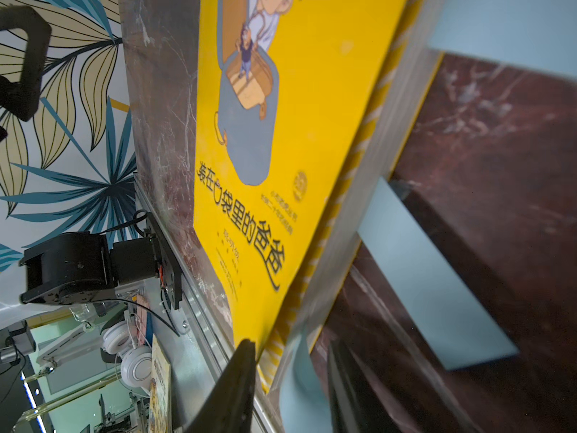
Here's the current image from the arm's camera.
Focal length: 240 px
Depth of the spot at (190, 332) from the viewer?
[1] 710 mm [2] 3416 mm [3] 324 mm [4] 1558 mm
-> 3
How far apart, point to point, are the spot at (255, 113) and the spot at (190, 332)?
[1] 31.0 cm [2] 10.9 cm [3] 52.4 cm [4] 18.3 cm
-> 1
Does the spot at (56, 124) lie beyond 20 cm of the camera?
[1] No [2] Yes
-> 2
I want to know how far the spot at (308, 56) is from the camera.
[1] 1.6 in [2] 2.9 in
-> 2
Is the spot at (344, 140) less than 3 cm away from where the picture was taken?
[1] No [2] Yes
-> 1
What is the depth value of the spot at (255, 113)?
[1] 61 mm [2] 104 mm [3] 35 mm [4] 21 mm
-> 2
